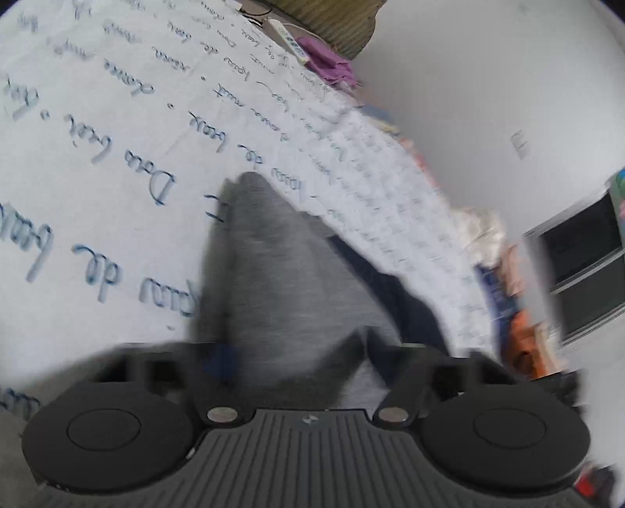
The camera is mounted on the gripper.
Prompt: Measure the straight-line distance from the spot at [426, 49] to the spot at [221, 135]. (Unit: m)
Response: About 2.00 m.

Prompt: The spot at [426, 49] is less than 0.6 m from camera, true? Return a boolean.
Response: False

Prompt: Which is nearer to us in this shot, the spot at [280, 324] or the spot at [477, 114]?
Response: The spot at [280, 324].

Prompt: what is distance of the spot at [406, 44] to the camera
(Unit: m)
Response: About 1.46 m.

